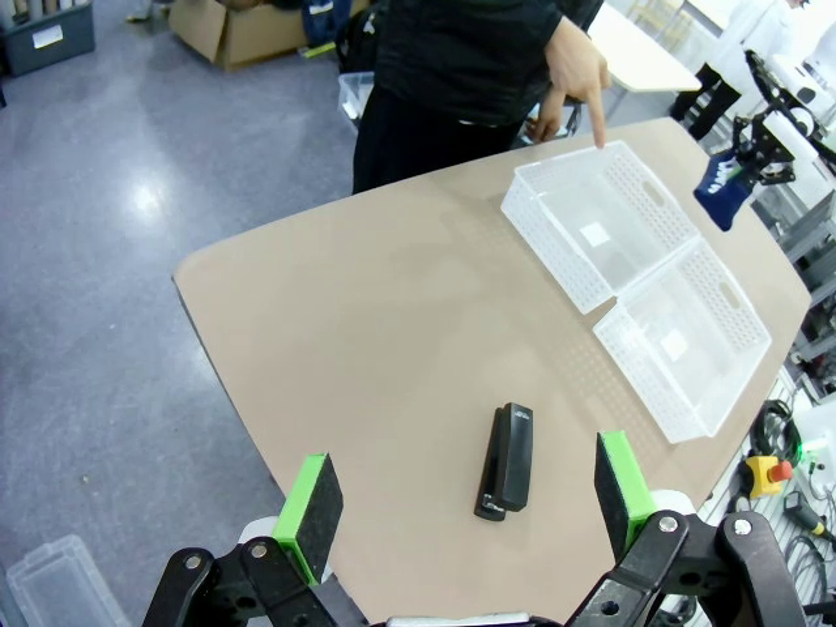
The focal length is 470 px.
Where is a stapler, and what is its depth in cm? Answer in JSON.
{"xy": [506, 460], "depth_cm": 43.4}
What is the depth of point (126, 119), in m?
1.623
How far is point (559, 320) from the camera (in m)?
0.596
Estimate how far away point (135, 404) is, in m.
1.164
